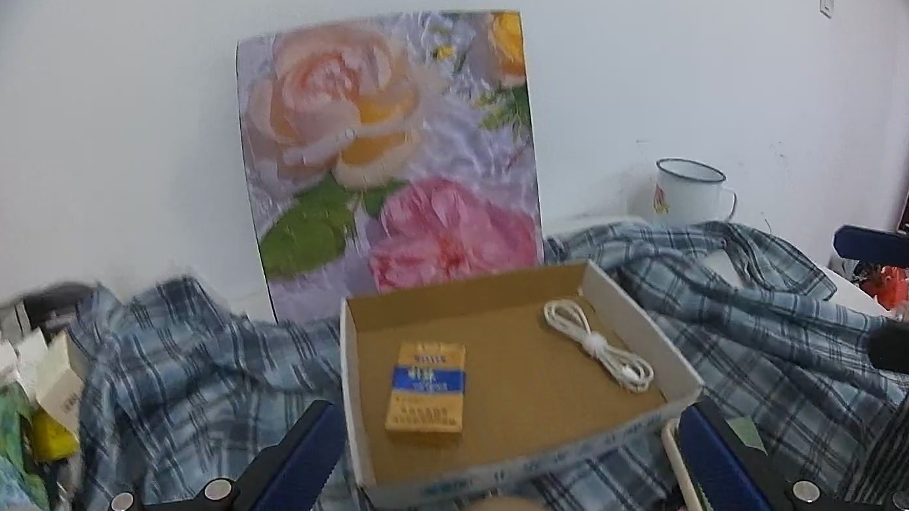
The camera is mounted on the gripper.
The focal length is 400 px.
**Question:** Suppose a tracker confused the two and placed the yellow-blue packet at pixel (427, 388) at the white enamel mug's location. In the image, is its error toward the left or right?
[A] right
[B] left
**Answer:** [A]

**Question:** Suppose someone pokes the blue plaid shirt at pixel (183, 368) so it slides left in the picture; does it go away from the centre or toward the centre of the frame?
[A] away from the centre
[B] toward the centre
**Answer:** [A]

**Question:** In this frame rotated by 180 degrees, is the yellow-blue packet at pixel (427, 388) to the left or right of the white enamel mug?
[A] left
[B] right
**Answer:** [B]

